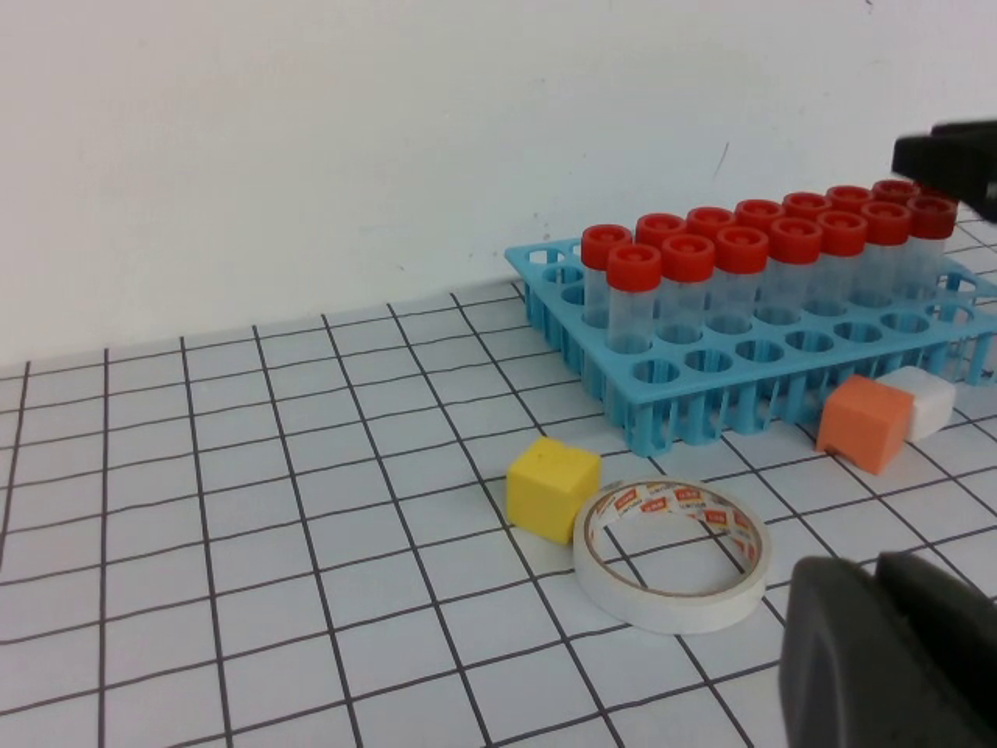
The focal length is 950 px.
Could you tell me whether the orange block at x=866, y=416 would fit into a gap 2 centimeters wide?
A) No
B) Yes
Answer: A
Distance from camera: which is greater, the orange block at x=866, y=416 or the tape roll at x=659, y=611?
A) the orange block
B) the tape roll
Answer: A
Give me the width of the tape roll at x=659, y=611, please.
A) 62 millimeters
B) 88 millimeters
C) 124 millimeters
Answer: B
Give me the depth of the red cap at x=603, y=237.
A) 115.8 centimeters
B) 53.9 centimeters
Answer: B
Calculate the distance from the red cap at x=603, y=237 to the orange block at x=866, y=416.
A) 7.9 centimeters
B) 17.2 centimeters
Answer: B
